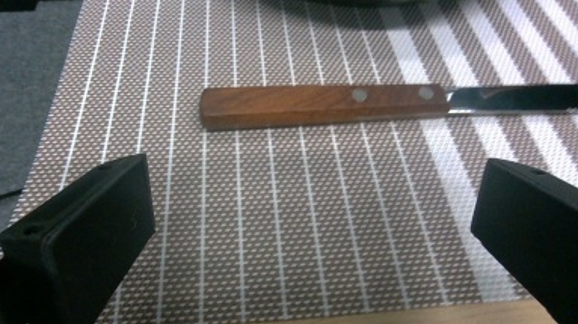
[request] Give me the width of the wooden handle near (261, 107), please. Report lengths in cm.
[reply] 1.4 centimetres.
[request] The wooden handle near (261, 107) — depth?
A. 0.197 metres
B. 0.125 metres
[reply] B. 0.125 metres
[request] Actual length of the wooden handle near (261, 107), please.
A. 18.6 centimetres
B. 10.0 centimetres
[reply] B. 10.0 centimetres
